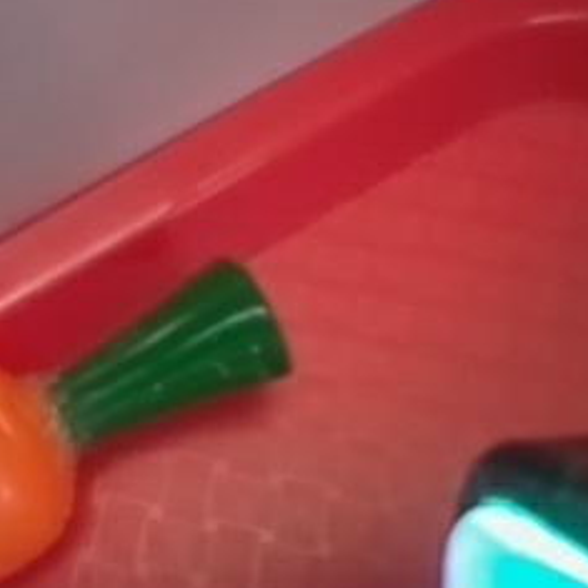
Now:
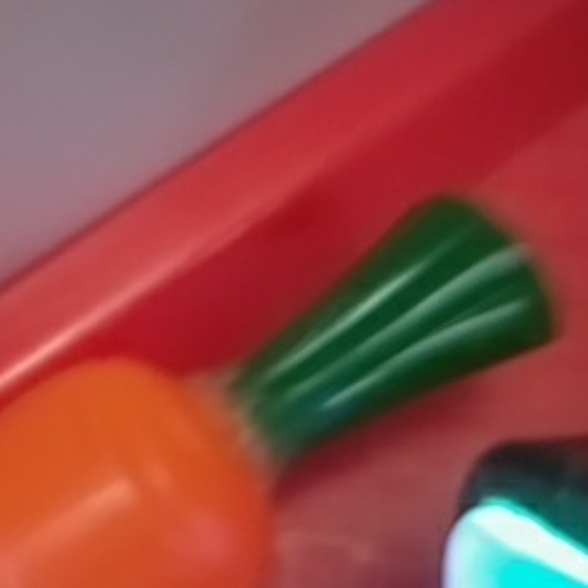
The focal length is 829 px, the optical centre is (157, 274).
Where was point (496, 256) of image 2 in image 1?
[249, 311]
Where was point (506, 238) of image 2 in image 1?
[262, 297]
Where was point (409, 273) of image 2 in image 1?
[186, 316]
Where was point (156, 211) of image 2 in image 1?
[25, 241]
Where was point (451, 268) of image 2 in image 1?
[216, 318]
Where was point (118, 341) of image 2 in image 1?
out of view
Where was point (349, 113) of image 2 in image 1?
[187, 173]
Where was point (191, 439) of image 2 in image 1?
[9, 425]
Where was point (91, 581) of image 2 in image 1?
out of view
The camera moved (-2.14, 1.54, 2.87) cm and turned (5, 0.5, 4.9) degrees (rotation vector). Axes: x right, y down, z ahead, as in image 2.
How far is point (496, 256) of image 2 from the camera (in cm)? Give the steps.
Match in image 1: (249, 311)
Lens distortion: small
Corrected for the turn = (249, 311) rotated by (-5, -0.5, -4.9) degrees = (248, 376)
Disparity in x = 248 - 496 = -248 px
Pixels from centre = 248 - 157 = 91 px
Depth = (focal length × move right - pixels from centre × move ahead) / disparity = (829 × (-2.14) - 91 × 2.87) / (-248) = (-1774.06 - 261.17) / (-248) = -2035.23 / (-248) = 8.2 cm
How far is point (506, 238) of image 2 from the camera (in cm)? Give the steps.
Match in image 1: (262, 297)
Lens distortion: small
Corrected for the turn = (262, 297) rotated by (-5, -0.5, -4.9) degrees = (260, 361)
Disparity in x = 260 - 506 = -246 px
Pixels from centre = 260 - 157 = 103 px
Depth = (focal length × move right - pixels from centre × move ahead) / disparity = (829 × (-2.14) - 103 × 2.87) / (-246) = (-1774.06 - 295.61) / (-246) = -2069.67 / (-246) = 8.4 cm
